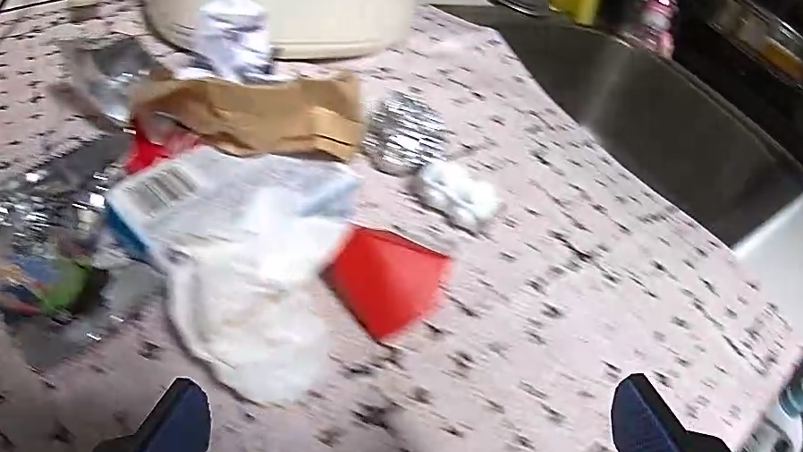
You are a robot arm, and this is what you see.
**To line the barcode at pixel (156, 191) up horizontally with the silver foil wrapper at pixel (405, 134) in the image, which way should it slide, left or right?**
right

**Which side of the barcode is the midpoint between the barcode and the silver foil wrapper, right or left?**
right

